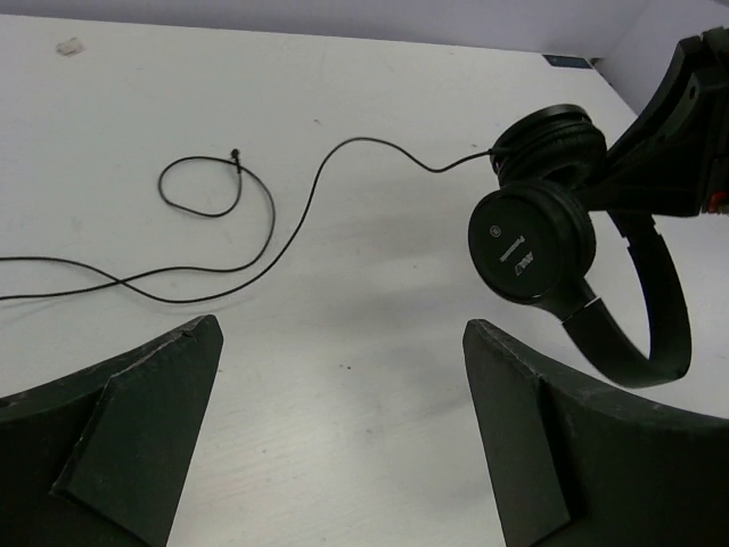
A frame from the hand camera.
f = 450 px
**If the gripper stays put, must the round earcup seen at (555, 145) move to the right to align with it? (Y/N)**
N

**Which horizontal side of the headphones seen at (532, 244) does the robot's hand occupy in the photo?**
left

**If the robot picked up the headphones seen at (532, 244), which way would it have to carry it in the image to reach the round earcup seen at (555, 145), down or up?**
up

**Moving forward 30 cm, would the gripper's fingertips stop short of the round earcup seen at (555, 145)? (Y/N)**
N

